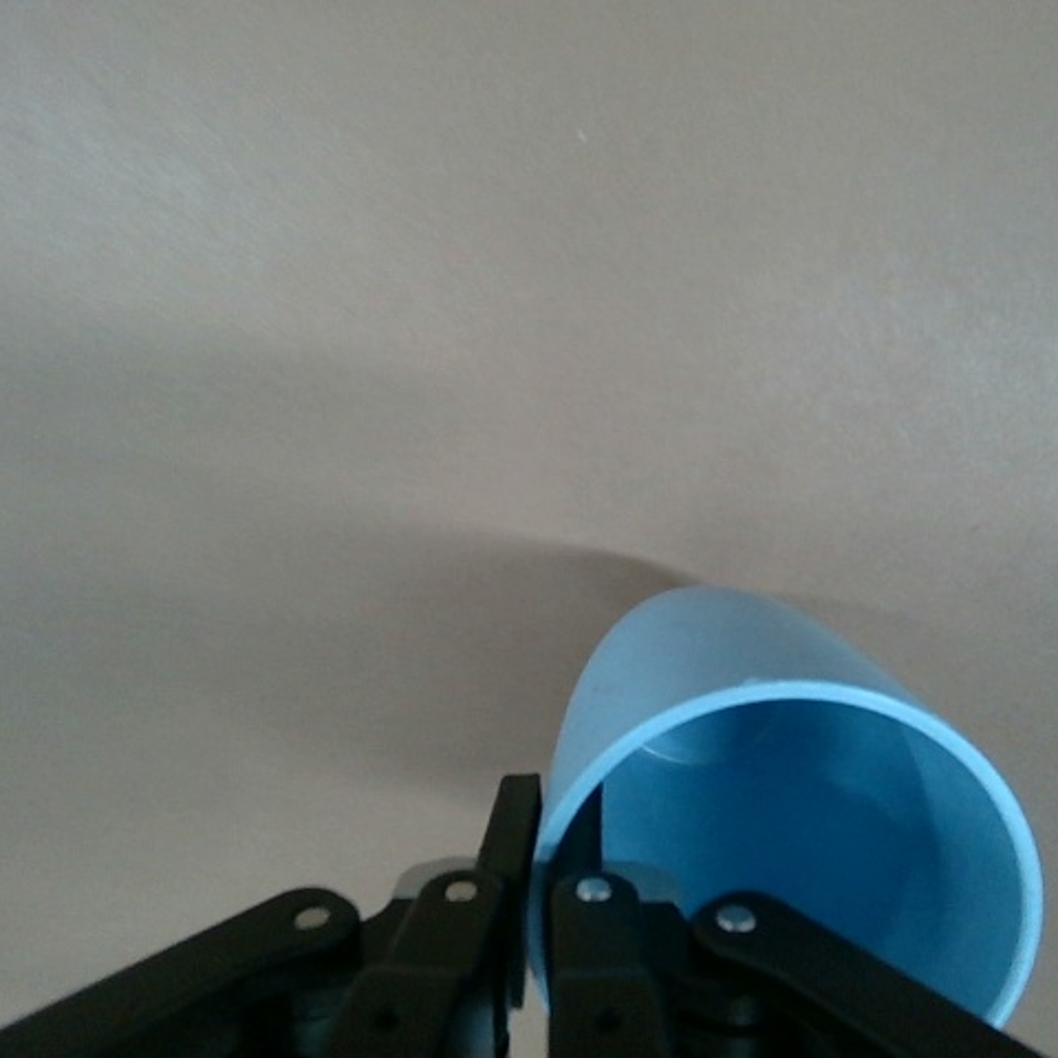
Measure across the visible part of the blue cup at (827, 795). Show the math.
Actual size ≈ 7.9 cm
Opposite edges: (566, 720), (1036, 856)
Apparent size = √((1036 − 566)² + (856 − 720)²) = 489 px
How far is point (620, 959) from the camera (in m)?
0.10
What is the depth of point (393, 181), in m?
0.22
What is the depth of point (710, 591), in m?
0.23
